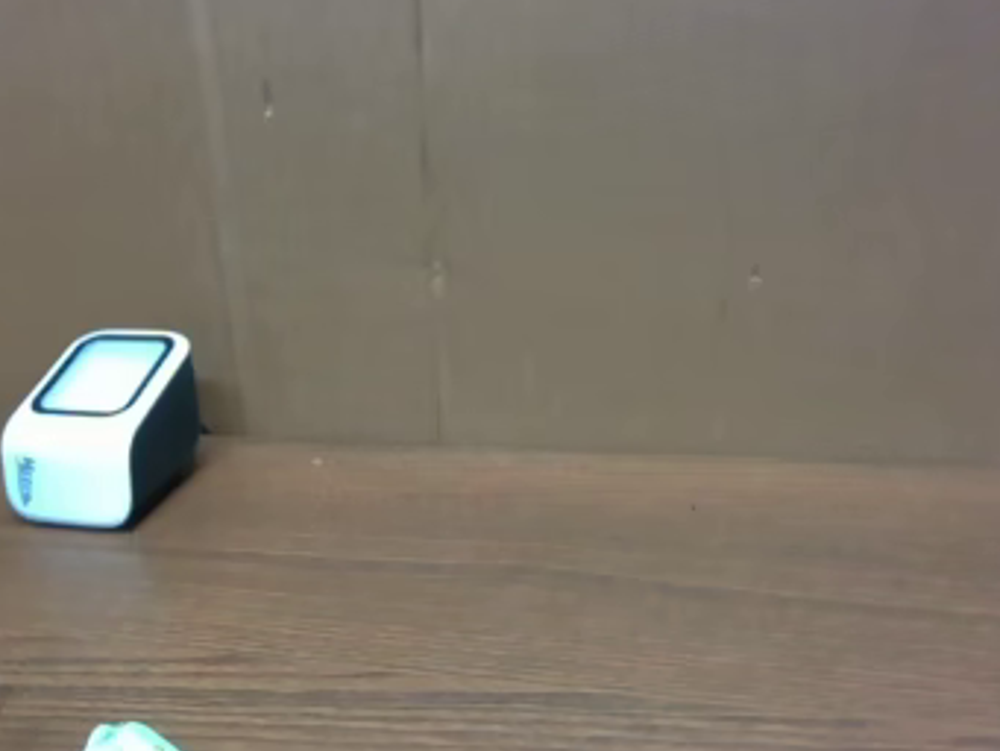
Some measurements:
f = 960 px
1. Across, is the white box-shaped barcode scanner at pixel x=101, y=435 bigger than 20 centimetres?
No.
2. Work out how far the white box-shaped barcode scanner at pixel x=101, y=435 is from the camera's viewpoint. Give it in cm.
Approximately 55.3 centimetres.
